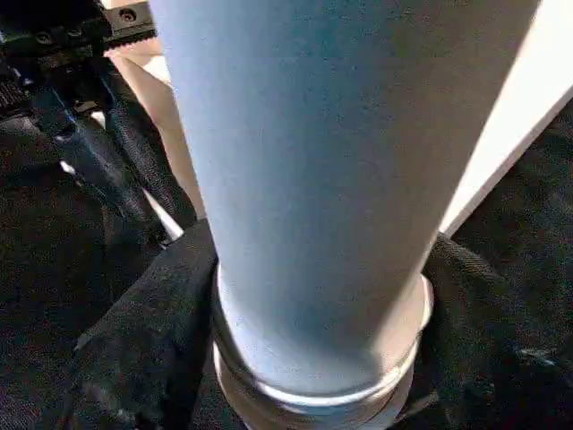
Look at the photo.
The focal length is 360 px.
The surface at column 383, row 107 has a depth from the camera of 1.6 inches.
The actual distance between the surface at column 330, row 211 and the surface at column 381, row 135 is close to 0.5 inches.
From where the picture was taken, the surface at column 392, row 43 is about 1.4 inches away.
As far as I can tell, the surface at column 381, row 135 is 1.7 inches from the camera.
The camera sees the surface at column 363, row 118 at a depth of 1.6 inches.
